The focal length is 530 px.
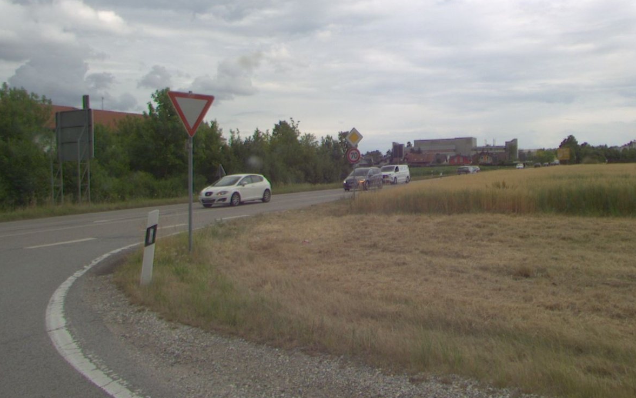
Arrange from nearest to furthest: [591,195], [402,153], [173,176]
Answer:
[591,195] → [173,176] → [402,153]

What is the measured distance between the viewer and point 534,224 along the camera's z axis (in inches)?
512

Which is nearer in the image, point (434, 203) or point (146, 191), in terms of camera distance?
point (434, 203)

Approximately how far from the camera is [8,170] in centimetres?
3123

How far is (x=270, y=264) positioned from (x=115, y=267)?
254 cm

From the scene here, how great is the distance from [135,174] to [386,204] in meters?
26.4

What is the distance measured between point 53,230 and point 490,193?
42.0 ft

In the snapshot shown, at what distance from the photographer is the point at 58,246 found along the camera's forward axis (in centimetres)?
1171

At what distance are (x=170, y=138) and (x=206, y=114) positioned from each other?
35936 millimetres

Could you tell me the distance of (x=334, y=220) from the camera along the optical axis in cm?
1515

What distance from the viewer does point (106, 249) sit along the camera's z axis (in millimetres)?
10944

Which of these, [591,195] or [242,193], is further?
[242,193]

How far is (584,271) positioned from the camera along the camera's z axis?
759cm

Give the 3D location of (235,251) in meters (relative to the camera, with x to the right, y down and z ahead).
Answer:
(-1.54, 0.95, 10.51)

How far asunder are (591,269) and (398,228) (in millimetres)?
6029

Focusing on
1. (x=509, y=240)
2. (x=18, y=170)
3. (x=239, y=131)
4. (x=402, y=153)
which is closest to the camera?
(x=509, y=240)

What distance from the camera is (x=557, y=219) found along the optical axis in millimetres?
14106

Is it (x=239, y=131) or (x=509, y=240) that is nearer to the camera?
(x=509, y=240)

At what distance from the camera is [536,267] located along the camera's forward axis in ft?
25.9

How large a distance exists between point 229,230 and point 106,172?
26154 millimetres

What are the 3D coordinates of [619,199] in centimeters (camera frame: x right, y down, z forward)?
(909, 5, 1511)

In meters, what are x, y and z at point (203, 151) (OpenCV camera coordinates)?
(-9.25, -3.77, 44.73)

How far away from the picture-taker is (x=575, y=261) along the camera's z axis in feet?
28.0
